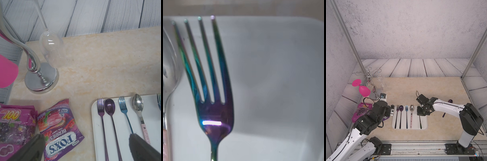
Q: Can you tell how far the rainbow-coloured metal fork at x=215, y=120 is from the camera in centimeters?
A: 7.8 cm
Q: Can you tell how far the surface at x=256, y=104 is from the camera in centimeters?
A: 11.3 cm
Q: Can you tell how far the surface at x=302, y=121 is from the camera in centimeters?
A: 11.3 cm
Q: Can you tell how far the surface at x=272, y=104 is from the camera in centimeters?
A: 11.2 cm
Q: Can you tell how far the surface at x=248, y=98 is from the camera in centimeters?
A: 11.3 cm
